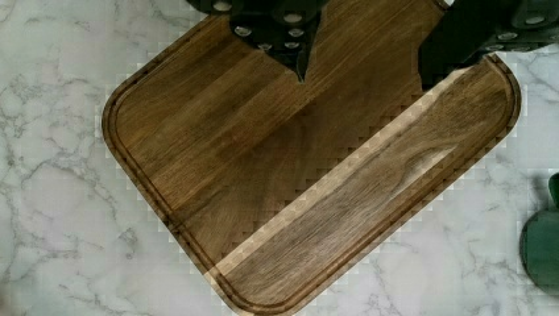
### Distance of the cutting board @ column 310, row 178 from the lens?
43.0 centimetres.

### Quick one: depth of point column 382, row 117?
43.7 centimetres.

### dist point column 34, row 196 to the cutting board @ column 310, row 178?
30.6 centimetres.

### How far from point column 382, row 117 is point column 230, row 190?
18.1 centimetres.

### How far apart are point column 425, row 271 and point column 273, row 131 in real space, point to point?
21.7 centimetres.

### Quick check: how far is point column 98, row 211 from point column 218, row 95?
18.3 centimetres.

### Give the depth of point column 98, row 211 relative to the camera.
44.9 centimetres.

